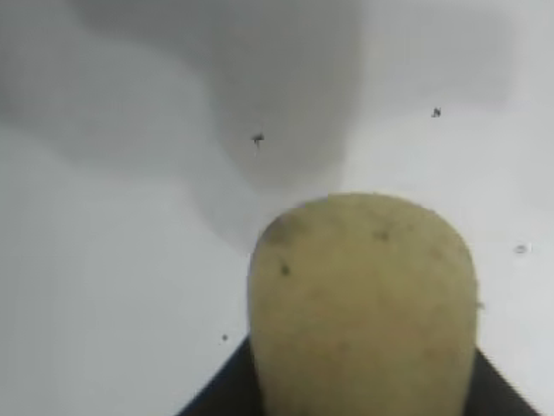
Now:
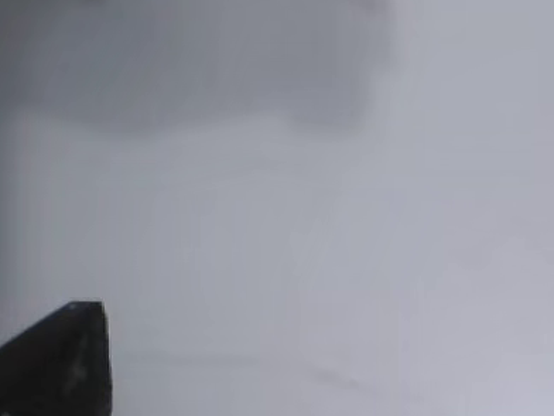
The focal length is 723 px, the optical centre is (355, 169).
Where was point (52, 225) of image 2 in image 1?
out of view
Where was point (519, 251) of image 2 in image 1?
out of view
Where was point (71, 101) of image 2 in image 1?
out of view
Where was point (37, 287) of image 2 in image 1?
out of view
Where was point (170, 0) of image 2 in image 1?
out of view
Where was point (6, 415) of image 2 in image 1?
on the gripper
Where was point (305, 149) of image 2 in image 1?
out of view
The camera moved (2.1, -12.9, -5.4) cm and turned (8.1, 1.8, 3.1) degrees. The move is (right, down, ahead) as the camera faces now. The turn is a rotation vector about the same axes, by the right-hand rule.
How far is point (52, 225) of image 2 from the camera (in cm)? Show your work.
Same point in image 1: out of view, so can't triangulate
Depth ~ 25.0 cm
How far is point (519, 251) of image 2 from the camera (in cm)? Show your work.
Same point in image 1: out of view, so can't triangulate
Depth ~ 25.3 cm
